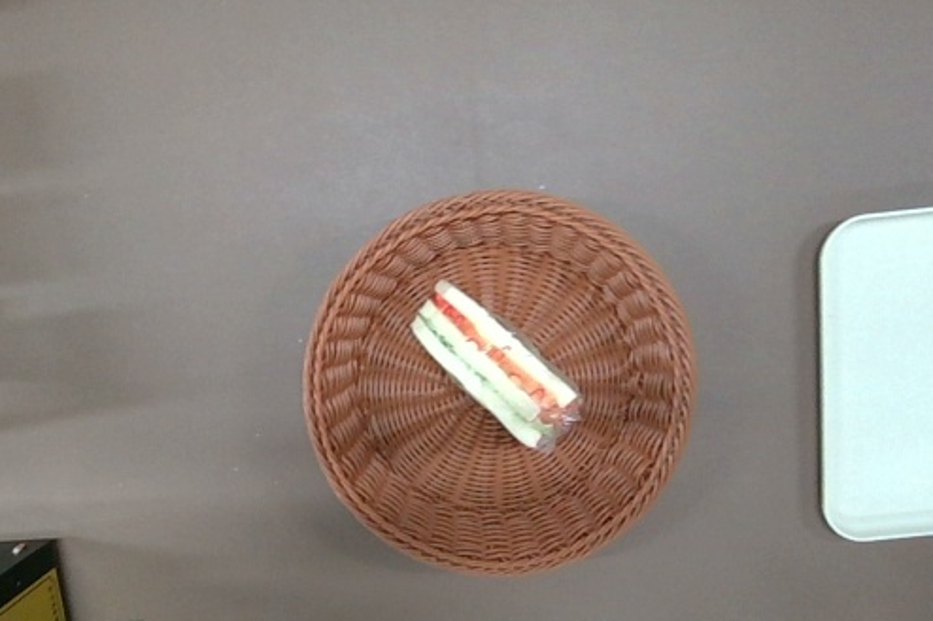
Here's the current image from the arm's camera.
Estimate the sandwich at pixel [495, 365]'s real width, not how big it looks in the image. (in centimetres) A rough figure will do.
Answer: Roughly 5 centimetres.
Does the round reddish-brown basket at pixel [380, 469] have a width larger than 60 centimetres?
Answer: no
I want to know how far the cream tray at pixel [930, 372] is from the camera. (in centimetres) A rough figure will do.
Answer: 58 centimetres, roughly.
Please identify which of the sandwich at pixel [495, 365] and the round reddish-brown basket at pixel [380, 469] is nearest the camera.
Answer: That's the sandwich.
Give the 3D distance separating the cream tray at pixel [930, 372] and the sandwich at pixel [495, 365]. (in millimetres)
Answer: ~365 millimetres
